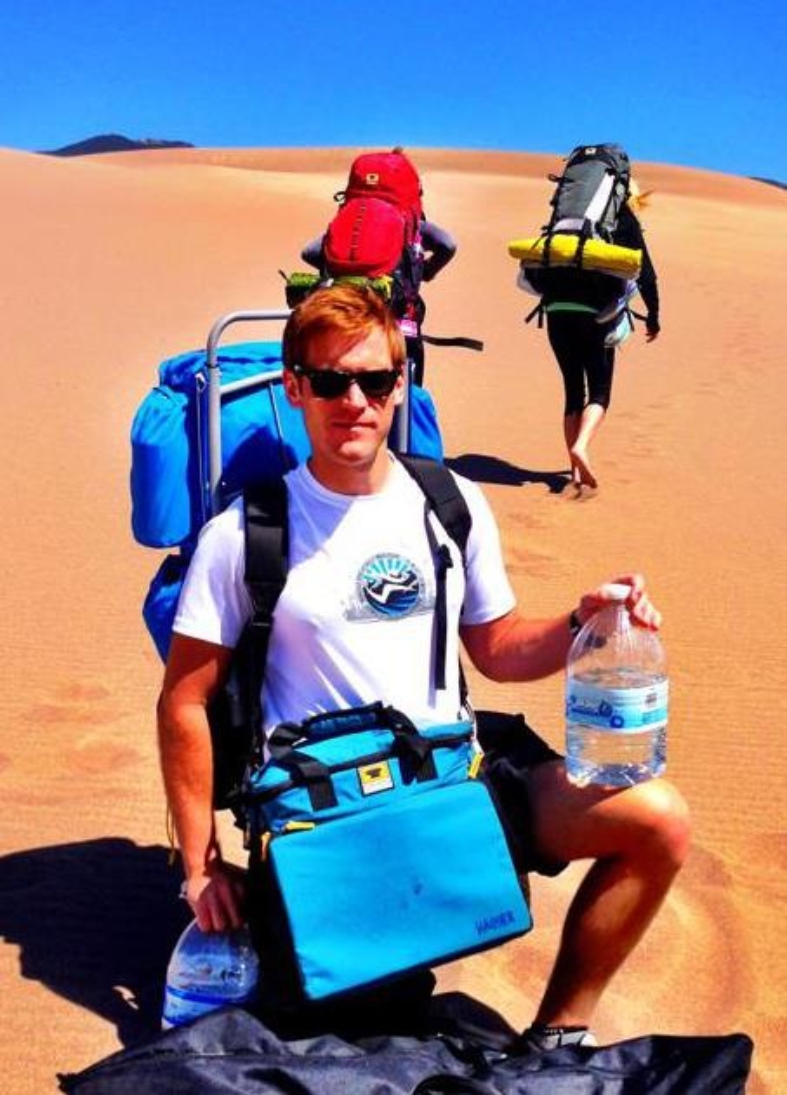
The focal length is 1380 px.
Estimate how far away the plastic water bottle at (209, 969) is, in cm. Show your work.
Edge pixels: (192, 922), (192, 1022)
Physical span: about 20.2 cm
Span in the image = 1022 - 922 = 100 px
Depth = focal length * physical span / span in the image = 1380 * 20.2 / 100 = 278.8 cm
